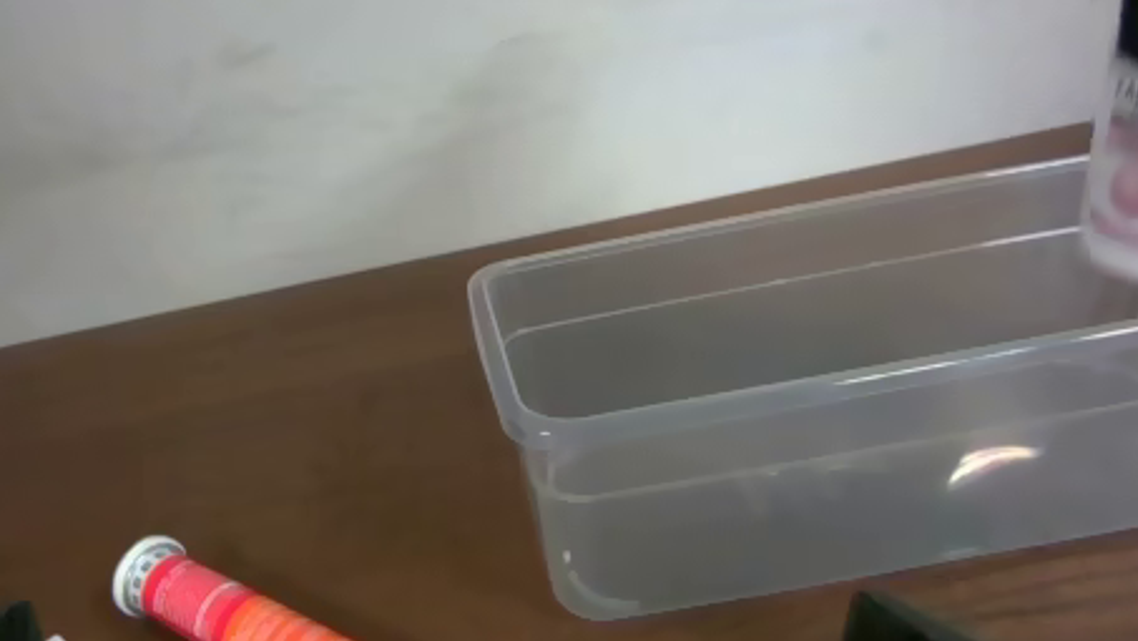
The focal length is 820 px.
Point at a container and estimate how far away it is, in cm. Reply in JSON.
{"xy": [845, 388], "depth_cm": 24.6}
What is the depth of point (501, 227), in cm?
63.0
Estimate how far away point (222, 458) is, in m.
0.438
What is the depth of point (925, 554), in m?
0.296
